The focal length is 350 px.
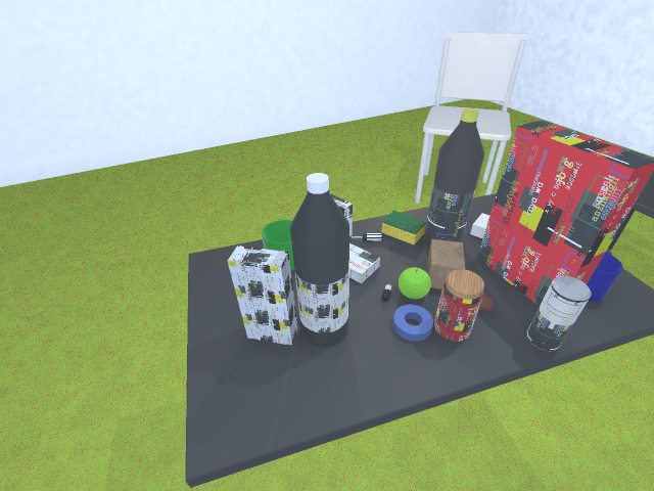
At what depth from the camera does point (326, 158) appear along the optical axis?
270.5 centimetres

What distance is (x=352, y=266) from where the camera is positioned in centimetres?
75.4

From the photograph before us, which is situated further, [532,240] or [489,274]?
[489,274]

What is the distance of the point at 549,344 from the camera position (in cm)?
59.6

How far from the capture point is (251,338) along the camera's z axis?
25.43 inches

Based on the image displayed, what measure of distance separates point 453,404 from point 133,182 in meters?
2.406

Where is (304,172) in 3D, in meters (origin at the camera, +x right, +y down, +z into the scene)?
(-0.165, -0.523, 2.525)

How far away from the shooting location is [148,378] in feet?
4.157

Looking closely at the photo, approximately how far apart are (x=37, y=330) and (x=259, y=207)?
3.963ft

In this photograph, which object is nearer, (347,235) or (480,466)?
(347,235)

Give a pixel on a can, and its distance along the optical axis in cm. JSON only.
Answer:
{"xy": [558, 312], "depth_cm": 55.4}

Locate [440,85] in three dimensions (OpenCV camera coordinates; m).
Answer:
(0.671, -0.941, 2.076)

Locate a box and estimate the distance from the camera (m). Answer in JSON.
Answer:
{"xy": [559, 206], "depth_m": 0.594}

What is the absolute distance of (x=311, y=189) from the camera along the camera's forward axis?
46.9 centimetres

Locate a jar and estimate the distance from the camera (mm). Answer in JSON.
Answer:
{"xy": [459, 305], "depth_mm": 572}

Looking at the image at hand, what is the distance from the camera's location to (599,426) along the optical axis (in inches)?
43.18

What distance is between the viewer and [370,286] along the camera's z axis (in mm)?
745

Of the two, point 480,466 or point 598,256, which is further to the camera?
point 480,466

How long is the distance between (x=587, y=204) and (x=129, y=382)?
4.691ft

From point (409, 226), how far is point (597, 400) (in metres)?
0.940
